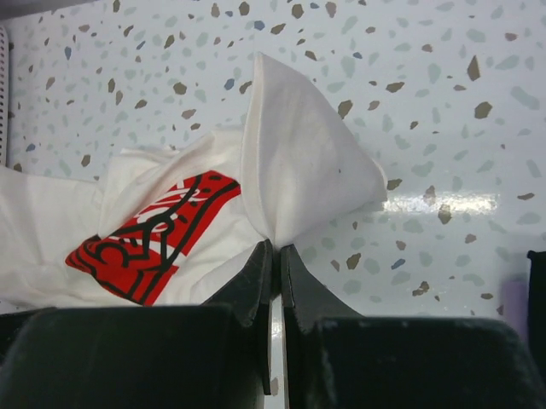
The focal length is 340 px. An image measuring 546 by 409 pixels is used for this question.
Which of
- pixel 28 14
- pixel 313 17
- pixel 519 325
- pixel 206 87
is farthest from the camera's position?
pixel 28 14

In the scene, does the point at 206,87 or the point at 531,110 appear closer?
the point at 531,110

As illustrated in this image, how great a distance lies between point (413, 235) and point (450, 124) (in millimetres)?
122

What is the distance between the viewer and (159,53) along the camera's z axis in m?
0.451

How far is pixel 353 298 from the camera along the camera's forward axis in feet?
1.184

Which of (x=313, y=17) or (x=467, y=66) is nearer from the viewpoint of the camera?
(x=467, y=66)

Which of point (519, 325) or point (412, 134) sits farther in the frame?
point (412, 134)

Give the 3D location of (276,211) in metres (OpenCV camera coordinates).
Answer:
(-0.001, 0.001, 0.151)

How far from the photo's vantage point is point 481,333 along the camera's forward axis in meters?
0.032

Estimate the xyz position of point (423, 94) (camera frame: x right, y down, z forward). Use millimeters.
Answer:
(154, -124, 356)

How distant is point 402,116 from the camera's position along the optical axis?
1.182 feet

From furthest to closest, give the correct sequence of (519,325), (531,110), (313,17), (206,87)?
1. (206,87)
2. (313,17)
3. (531,110)
4. (519,325)

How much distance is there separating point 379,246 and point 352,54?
0.716 ft

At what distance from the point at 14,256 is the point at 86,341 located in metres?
0.604

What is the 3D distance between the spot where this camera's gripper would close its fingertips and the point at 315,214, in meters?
0.028

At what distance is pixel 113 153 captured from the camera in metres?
0.460

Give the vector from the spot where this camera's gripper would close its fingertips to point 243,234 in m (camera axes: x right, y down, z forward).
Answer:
(-0.037, 0.009, 0.210)

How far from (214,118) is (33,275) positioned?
35.4 cm

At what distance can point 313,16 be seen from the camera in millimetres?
396

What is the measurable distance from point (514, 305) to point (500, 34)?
0.271 m

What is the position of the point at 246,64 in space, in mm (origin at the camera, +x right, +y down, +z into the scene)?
(-41, -181, 415)

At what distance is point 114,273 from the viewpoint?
0.383m

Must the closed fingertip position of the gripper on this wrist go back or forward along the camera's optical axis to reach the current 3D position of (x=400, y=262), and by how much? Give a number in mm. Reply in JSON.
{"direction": "forward", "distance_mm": 201}

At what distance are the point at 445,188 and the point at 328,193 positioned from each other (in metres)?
0.223

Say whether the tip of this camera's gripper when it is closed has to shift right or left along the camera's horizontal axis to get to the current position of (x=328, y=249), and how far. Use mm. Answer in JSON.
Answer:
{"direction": "right", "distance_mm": 56}

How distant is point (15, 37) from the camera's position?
0.529 metres

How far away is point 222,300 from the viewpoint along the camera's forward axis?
0.271ft
